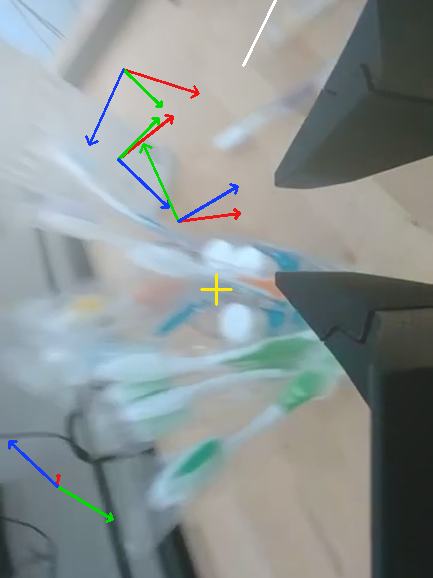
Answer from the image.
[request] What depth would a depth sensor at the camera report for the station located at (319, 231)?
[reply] About 12.2 in
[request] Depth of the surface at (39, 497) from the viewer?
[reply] About 73.8 in
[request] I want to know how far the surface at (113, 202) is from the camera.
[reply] About 10.8 in
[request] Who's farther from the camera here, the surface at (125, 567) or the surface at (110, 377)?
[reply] The surface at (125, 567)
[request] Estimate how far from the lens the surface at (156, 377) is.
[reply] About 7.1 in
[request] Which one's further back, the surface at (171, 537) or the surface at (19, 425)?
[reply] The surface at (19, 425)
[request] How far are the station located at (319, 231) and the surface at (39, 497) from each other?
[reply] About 81.9 in
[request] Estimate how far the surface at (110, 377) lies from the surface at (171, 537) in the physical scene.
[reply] About 8.9 in
